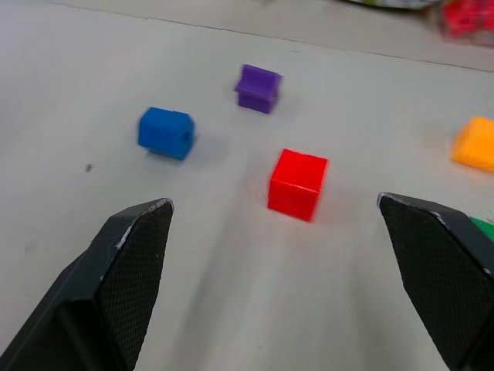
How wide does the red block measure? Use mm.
29
